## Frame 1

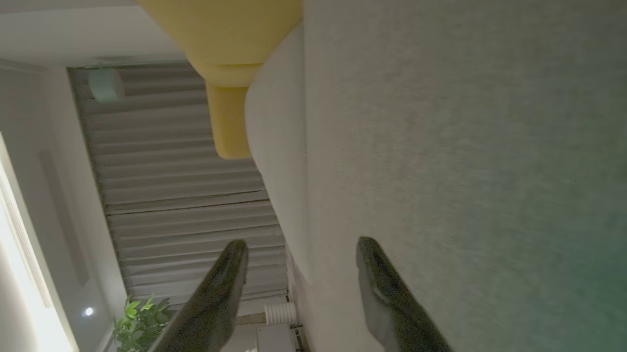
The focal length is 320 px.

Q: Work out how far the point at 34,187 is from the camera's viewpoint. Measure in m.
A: 2.73m
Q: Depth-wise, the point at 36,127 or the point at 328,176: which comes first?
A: the point at 328,176
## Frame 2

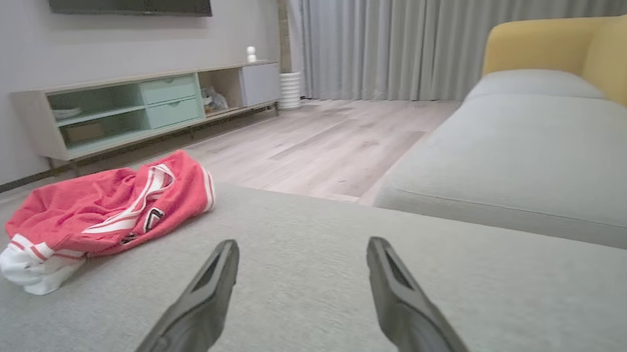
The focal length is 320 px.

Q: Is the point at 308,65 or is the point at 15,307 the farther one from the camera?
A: the point at 308,65
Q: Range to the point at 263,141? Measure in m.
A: 2.35m
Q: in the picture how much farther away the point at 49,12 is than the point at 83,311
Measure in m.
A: 1.56m
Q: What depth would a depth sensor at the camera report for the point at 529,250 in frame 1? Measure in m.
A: 0.10m
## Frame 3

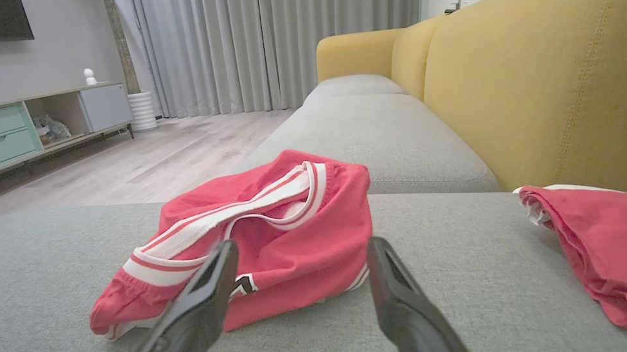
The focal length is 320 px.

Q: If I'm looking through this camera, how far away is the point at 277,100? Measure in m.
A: 3.77m
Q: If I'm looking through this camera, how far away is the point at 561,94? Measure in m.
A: 0.55m
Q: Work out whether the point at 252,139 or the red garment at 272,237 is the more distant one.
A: the point at 252,139
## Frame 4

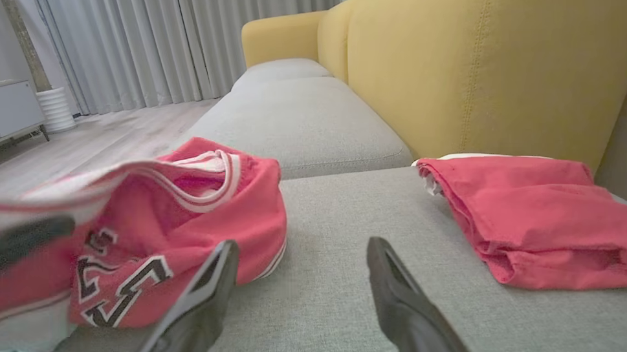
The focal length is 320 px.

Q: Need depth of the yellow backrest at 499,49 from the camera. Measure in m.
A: 0.54m
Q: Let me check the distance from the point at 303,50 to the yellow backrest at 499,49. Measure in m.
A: 2.34m
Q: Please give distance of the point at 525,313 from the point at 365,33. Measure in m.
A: 1.14m
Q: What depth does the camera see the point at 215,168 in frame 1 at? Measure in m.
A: 3.67m
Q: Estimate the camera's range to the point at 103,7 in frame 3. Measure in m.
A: 3.13m
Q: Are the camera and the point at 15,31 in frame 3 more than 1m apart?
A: yes
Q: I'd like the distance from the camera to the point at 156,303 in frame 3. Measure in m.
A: 0.21m
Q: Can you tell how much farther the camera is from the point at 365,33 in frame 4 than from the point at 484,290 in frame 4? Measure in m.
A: 0.96m
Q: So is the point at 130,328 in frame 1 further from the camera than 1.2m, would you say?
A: yes
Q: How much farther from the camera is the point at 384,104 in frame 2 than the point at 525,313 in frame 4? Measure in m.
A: 3.27m
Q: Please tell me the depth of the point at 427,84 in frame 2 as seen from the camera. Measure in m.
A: 3.50m
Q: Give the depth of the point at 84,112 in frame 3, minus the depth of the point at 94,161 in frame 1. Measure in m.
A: -0.98m
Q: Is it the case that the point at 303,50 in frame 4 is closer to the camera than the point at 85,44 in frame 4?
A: yes
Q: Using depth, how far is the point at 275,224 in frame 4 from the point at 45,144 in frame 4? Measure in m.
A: 3.09m
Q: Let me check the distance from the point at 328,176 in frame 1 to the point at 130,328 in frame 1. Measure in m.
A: 3.63m
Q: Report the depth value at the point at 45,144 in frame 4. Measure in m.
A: 2.47m
